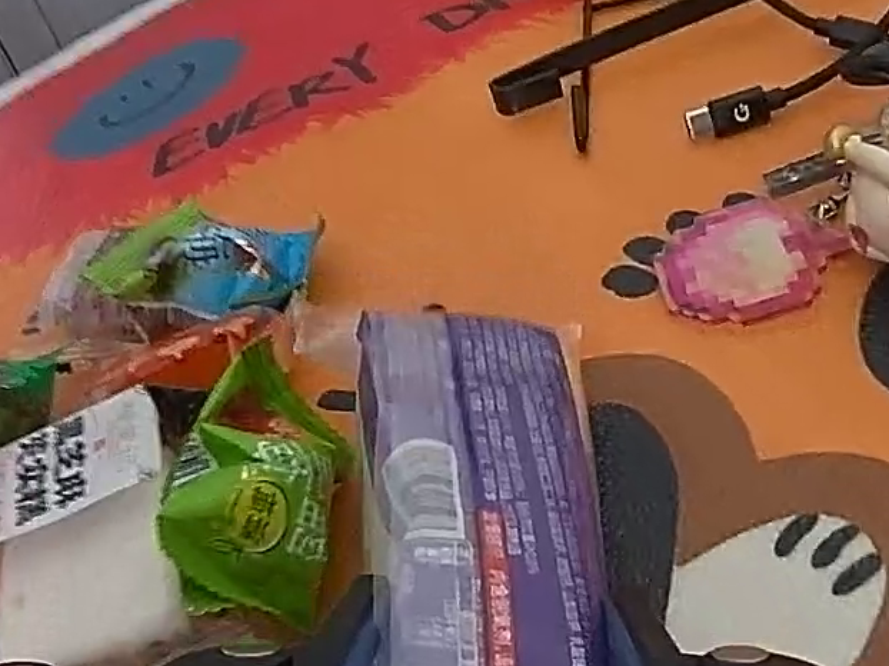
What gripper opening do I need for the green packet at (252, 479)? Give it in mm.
32 mm
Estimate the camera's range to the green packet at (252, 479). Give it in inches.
7.6 in
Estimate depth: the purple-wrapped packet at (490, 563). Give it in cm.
13.7 cm
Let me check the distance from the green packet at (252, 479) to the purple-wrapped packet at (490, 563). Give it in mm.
72 mm
